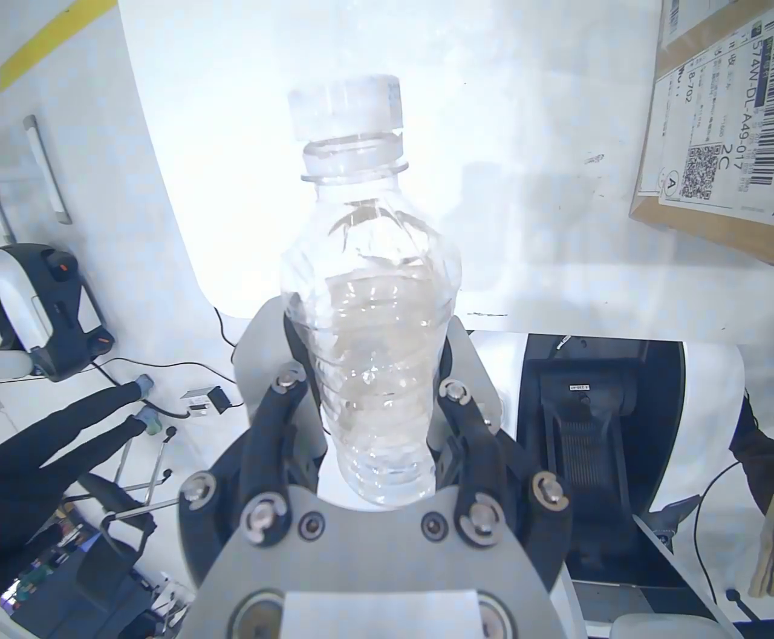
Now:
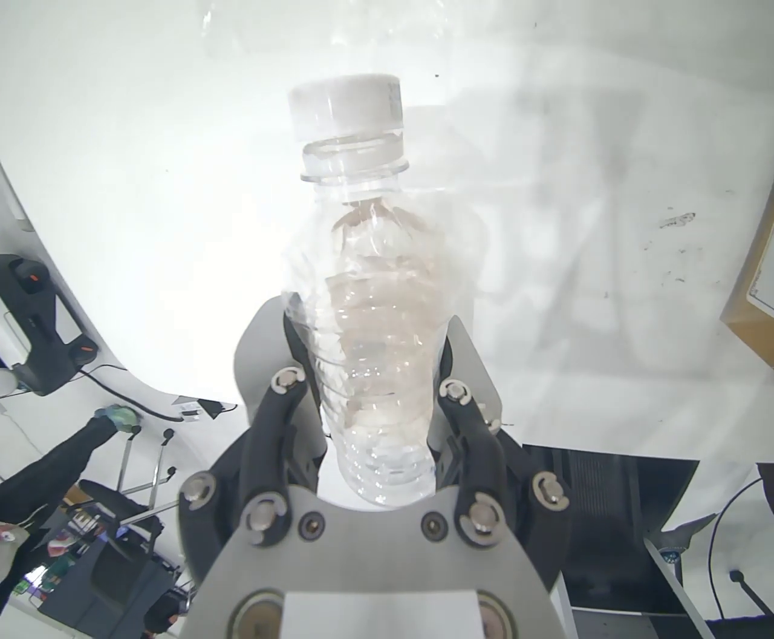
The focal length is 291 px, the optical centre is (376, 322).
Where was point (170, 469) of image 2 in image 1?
[166, 472]
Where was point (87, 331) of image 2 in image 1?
[107, 323]
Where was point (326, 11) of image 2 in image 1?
[408, 49]
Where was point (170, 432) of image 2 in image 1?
[173, 430]
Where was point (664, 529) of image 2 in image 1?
[651, 509]
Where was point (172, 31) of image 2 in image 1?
[314, 51]
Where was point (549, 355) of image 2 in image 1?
[528, 254]
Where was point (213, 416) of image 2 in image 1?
[220, 411]
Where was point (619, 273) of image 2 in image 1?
[565, 194]
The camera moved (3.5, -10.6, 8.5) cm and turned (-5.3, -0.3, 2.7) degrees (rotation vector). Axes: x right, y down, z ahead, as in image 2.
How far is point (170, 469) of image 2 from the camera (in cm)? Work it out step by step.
In image 1: (166, 472)
Lens distortion: too large to triangulate
Estimated depth: about 190.6 cm
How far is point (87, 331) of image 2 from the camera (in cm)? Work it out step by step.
In image 1: (107, 323)
Lens distortion: too large to triangulate
Estimated depth: about 136.4 cm
